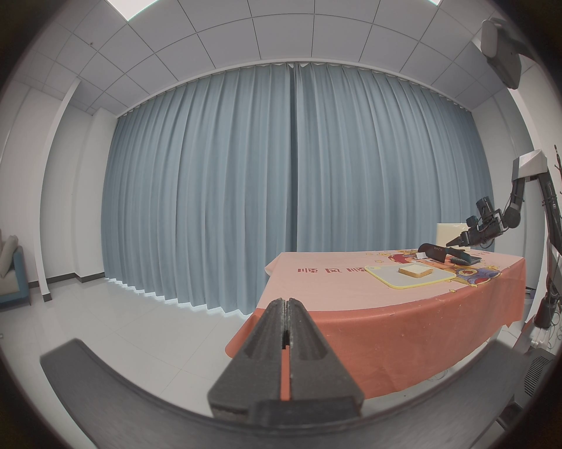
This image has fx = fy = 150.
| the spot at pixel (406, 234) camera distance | 1.22 metres |
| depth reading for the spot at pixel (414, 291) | 0.26 metres |
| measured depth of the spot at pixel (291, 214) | 1.30 metres |
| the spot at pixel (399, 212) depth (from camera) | 1.21 metres |
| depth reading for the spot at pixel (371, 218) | 1.23 metres |
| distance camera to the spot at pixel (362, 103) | 1.25 metres |
